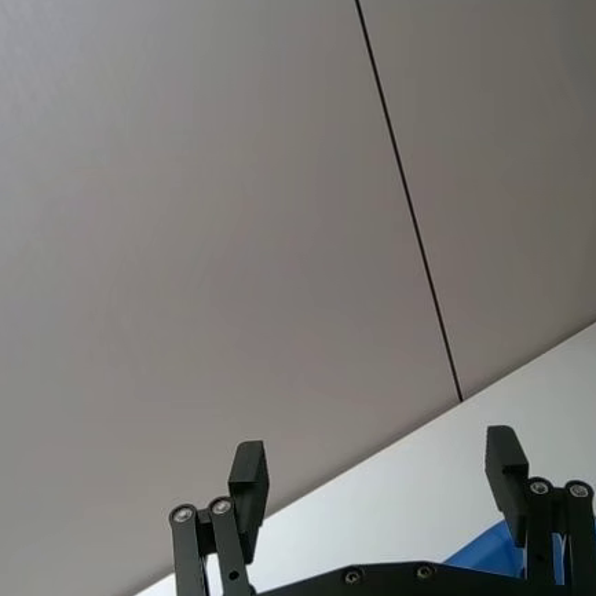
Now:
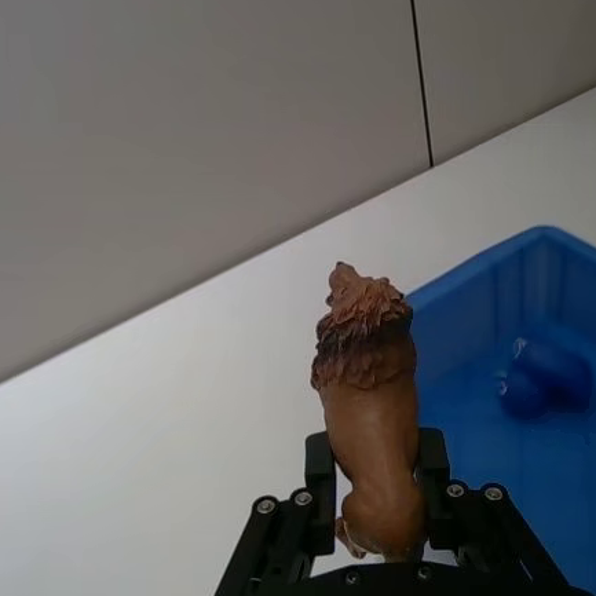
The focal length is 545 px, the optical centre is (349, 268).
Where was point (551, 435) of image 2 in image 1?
out of view
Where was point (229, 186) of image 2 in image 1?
[264, 440]
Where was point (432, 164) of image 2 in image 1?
[462, 398]
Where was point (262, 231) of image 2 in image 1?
[296, 480]
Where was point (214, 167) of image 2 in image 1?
[250, 424]
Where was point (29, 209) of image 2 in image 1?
[83, 478]
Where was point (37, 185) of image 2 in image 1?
[92, 455]
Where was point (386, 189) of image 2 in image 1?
[417, 427]
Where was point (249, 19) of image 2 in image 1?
[280, 298]
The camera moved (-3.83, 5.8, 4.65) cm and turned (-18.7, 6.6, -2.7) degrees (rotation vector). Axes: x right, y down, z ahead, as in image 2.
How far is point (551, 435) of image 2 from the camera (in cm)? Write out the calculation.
In image 1: out of view, so can't triangulate
Depth by eye ≈ 30.1 cm
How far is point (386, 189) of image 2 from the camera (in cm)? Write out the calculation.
In image 1: (417, 427)
Lens distortion: small
Without the rotation = (417, 427) rotated by (18.7, -6.6, 2.7) degrees = (349, 246)
Disparity in y = 246 - 189 = 57 px
Pixels from centre = 246 - 268 = -22 px
Depth = (focal length · move down - pixels from centre · move ahead) / disparity = (545 · 5.8 - (-22) · 4.65) / 57 = (3161 - (-102.3)) / 57 = 3263.3 / 57 = 57.3 cm
